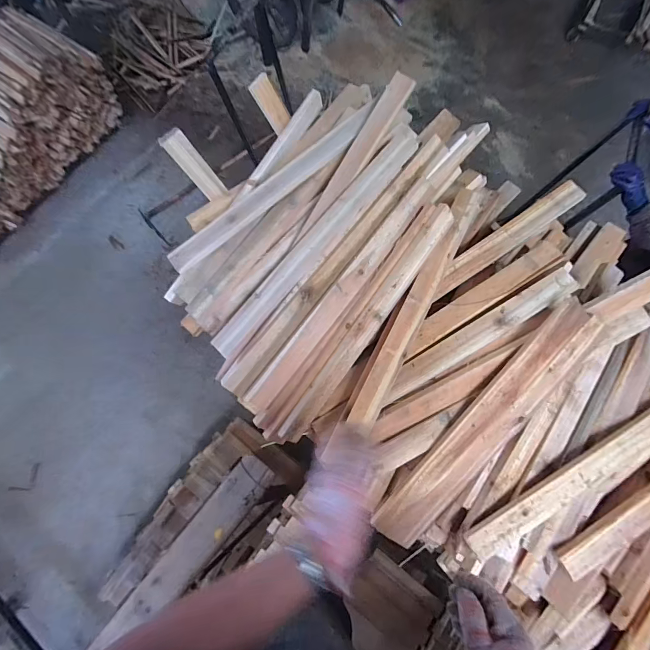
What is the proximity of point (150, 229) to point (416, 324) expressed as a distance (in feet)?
8.056

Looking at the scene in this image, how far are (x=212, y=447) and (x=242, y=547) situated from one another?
605 mm

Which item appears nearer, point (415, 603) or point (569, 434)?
point (569, 434)

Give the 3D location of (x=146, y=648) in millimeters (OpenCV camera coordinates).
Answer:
(-137, 247, 283)

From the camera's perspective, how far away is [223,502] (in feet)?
4.759

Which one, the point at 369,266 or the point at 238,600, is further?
the point at 369,266

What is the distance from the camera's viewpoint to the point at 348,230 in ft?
2.155

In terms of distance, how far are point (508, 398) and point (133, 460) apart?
2.275 meters

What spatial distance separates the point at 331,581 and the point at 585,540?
478mm

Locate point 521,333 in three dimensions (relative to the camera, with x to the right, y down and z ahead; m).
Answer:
(0.322, 0.013, 0.608)

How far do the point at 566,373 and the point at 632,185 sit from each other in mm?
1015

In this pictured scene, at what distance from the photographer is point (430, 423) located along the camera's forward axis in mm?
625

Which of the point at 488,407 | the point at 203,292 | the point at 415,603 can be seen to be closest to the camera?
the point at 488,407

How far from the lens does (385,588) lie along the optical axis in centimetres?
110.1

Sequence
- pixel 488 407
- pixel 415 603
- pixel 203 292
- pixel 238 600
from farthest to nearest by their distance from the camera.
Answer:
pixel 415 603, pixel 203 292, pixel 488 407, pixel 238 600

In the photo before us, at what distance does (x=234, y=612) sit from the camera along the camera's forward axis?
336mm

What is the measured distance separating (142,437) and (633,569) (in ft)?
7.562

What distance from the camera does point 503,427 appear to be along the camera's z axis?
0.603 m

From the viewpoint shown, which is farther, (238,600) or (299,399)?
(299,399)

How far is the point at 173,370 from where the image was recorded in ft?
7.481

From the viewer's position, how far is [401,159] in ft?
2.110

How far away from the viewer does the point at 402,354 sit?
2.059 ft

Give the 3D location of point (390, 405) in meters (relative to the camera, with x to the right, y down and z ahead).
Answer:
(0.113, 0.139, 0.637)
